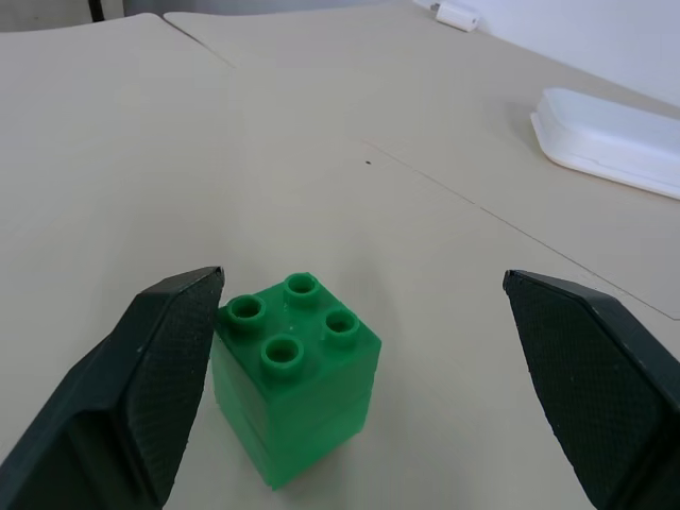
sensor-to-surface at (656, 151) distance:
30.2 cm
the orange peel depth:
Not in this picture
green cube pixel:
(299, 372)
